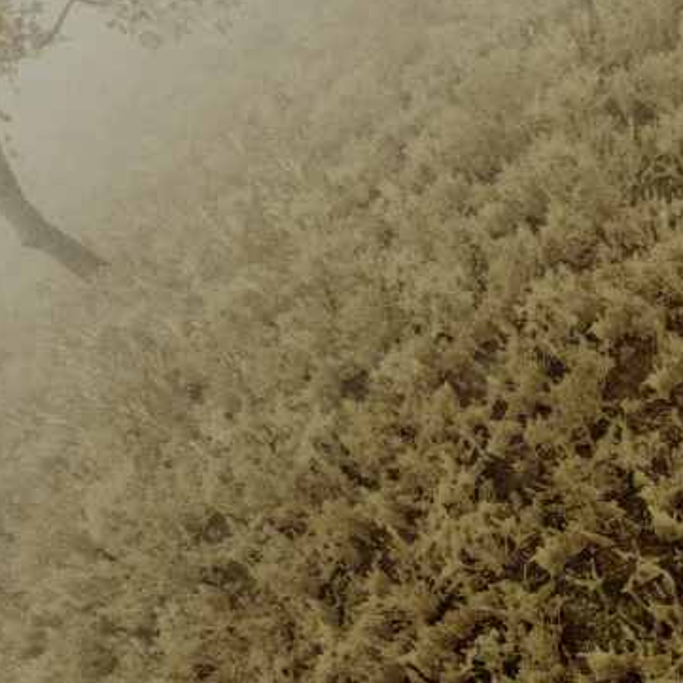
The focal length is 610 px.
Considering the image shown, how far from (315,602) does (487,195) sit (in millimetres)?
4058

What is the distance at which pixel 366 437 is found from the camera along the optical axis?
174 inches

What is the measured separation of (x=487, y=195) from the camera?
5.97m

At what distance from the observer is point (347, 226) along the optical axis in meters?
7.08

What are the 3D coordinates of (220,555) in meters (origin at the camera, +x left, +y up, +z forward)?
(1.01, -1.86, 5.28)

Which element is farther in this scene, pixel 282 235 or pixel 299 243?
pixel 282 235

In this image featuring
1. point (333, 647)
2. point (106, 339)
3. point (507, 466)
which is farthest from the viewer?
point (106, 339)

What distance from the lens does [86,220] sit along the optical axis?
11.8 metres

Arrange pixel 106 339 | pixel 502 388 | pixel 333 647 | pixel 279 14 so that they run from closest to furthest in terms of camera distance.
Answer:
pixel 333 647 < pixel 502 388 < pixel 106 339 < pixel 279 14

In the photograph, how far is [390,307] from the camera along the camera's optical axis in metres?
5.98

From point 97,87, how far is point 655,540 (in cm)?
1828

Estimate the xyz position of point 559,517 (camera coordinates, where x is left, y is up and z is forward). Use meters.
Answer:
(-1.45, -1.17, 3.74)

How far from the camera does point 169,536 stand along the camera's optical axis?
17.9 feet

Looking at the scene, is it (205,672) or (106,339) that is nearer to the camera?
(205,672)

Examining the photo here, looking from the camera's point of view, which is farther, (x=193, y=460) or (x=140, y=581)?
(x=193, y=460)

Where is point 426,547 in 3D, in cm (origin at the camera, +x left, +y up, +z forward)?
(-55, -132, 368)

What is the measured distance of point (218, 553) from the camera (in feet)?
17.2

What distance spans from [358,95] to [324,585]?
5.78 meters

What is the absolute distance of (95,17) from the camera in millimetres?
24750

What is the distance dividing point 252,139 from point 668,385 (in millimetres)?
7732

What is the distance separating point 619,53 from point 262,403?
16.0 ft

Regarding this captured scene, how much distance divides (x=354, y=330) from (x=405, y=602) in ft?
8.00

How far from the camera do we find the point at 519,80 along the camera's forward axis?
648 cm
